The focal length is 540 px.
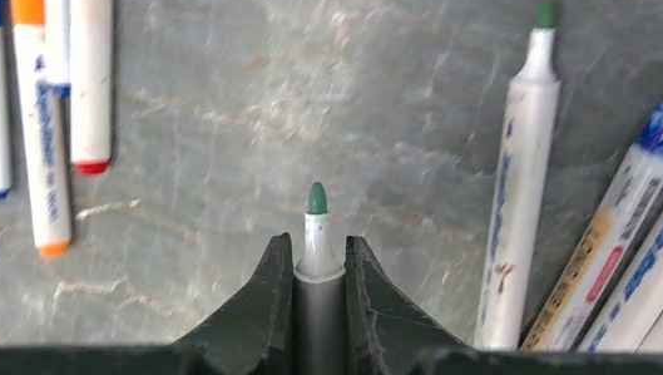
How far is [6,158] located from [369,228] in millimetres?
153

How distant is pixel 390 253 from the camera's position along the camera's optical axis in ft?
0.590

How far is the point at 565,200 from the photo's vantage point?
15.6 centimetres

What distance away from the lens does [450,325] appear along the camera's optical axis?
18.0 cm

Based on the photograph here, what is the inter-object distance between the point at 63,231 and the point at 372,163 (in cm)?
13.3

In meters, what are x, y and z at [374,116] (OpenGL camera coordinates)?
(0.013, 0.022, -0.167)

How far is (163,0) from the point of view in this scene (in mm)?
179

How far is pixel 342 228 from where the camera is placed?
18.2cm

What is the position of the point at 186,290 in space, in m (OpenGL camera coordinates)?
(-0.058, -0.041, -0.214)

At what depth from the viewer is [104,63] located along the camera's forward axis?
0.618 feet

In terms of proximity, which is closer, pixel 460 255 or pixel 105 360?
pixel 105 360

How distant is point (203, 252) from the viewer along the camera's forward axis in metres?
0.206

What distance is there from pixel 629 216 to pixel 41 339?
25.1 centimetres

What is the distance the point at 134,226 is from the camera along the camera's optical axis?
0.699 ft

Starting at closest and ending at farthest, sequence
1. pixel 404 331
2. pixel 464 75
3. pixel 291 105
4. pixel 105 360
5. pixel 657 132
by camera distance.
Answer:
pixel 105 360
pixel 404 331
pixel 657 132
pixel 464 75
pixel 291 105

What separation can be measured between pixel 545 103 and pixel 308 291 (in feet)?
0.260

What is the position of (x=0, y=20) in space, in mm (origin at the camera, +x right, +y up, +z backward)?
(-124, 62, -200)

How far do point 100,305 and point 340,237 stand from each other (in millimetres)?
119

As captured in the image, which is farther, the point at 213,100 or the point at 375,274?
the point at 213,100

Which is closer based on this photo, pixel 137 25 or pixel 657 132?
pixel 657 132

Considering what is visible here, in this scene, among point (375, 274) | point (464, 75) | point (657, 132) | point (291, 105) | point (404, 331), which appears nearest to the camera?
point (404, 331)

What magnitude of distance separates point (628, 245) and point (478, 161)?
0.046 metres

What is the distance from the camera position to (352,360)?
0.302ft
